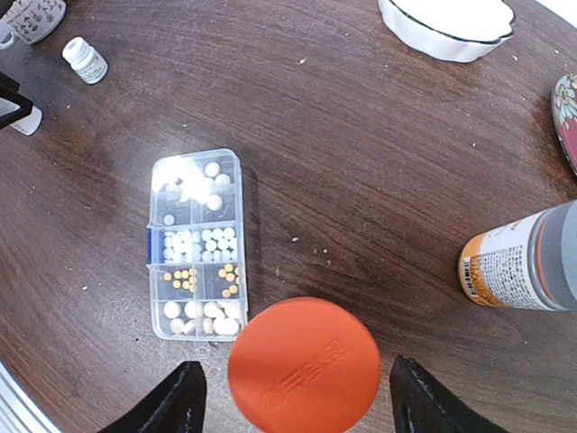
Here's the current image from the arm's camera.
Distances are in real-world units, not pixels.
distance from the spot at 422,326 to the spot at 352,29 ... 25.8 centimetres
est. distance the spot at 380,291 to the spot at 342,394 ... 11.8 centimetres
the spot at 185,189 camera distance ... 21.6 centimetres
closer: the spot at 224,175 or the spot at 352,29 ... the spot at 224,175
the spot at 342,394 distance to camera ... 8.7 centimetres
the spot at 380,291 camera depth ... 19.7 centimetres
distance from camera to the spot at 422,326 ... 18.9 centimetres
